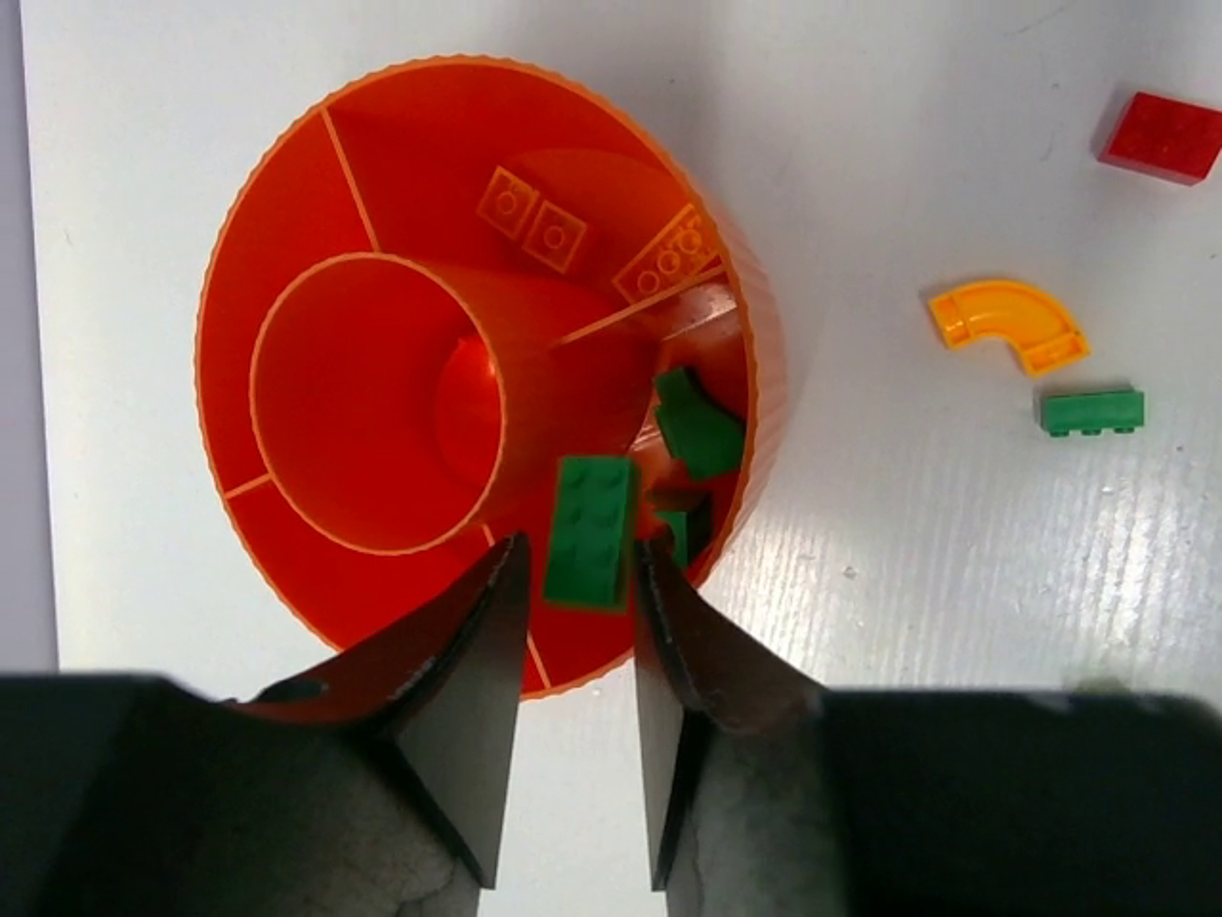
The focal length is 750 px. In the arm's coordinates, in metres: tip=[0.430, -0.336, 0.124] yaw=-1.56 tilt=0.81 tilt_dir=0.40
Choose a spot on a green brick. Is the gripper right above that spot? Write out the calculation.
Green brick: at (589, 533)
Going straight down, the gripper lands at: (578, 551)
Error right in the image ≈ 0.002 m
Error up in the image ≈ 0.004 m
Image right, in the arm's axes = (cos(yaw), sin(yaw)) = (cos(-1.56), sin(-1.56)) = (0.011, -1.000)
Image up, in the arm's axes = (-sin(yaw), cos(yaw)) = (1.000, 0.011)
Move = error right × image right + error up × image up = 0.002 × (0.011, -1.000) + 0.004 × (1.000, 0.011) = (0.004, -0.002) m
Target = tip + move = (0.430, -0.336) + (0.004, -0.002) = (0.434, -0.338) m
Length of the move = √(0.004² + (-0.002)²) = 0.004 m
Lined up (within 0.02 m)? 0.004 < 0.02, so yes
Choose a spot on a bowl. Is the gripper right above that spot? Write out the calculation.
Bowl: at (289, 155)
Going straight down, the gripper lands at: (578, 551)
Error right in the image ≈ -0.084 m
Error up in the image ≈ 0.086 m
Image right, in the arm's axes = (cos(yaw), sin(yaw)) = (cos(-1.56), sin(-1.56)) = (0.011, -1.000)
Image up, in the arm's axes = (-sin(yaw), cos(yaw)) = (1.000, 0.011)
Move = error right × image right + error up × image up = -0.084 × (0.011, -1.000) + 0.086 × (1.000, 0.011) = (0.085, 0.085) m
Target = tip + move = (0.430, -0.336) + (0.085, 0.085) = (0.515, -0.251) m
Length of the move = √(0.085² + 0.085²) = 0.120 m
Lined up (within 0.02 m)? 0.120 ≥ 0.02, so no
